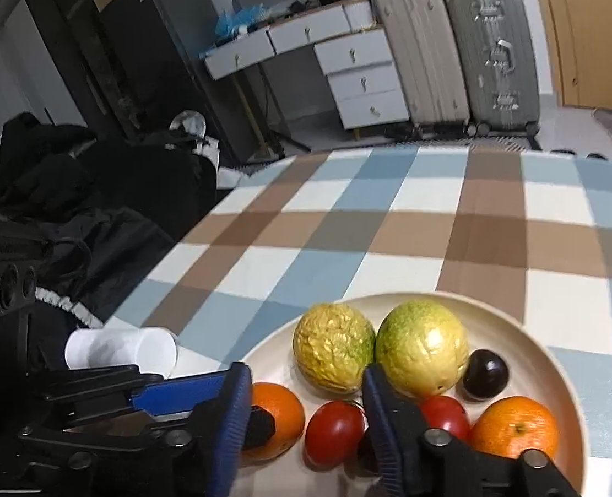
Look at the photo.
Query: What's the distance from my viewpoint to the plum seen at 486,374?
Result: 149 mm
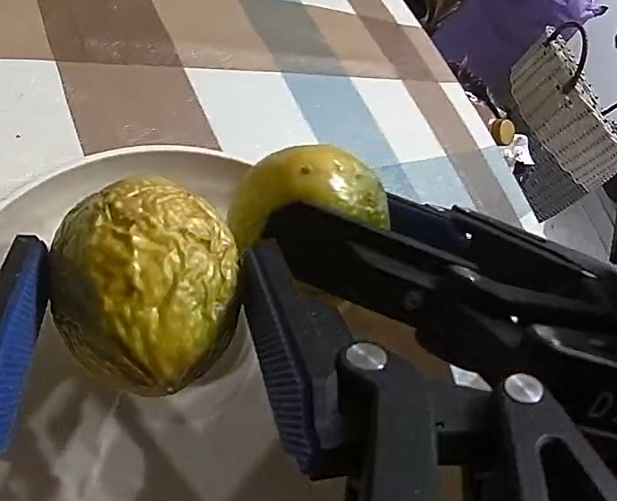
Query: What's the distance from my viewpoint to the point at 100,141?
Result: 214 mm
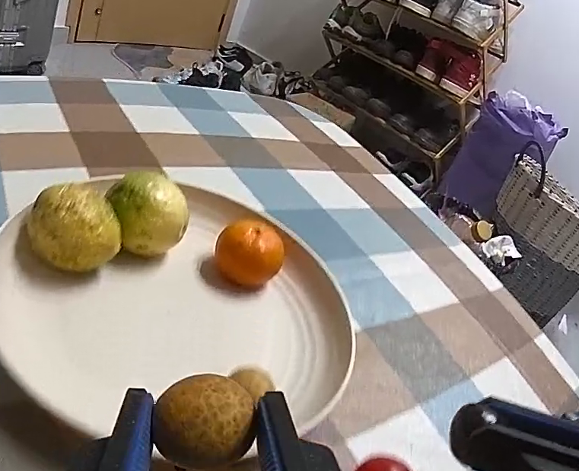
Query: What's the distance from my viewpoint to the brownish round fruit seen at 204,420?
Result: 111 mm
